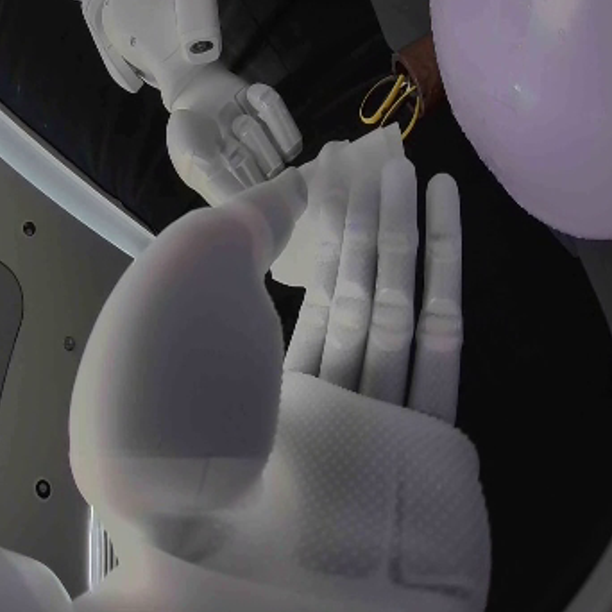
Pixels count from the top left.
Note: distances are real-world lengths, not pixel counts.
Euclidean the spot at <102, 142>–the spot at <85, 72>: 360 mm
Euclidean the spot at <61, 192>–the spot at <77, 319>: 647 mm
Euclidean the spot at <135, 212>–the spot at <147, 215>: 102 mm
the spot at <408, 93> range from camera: 276 mm
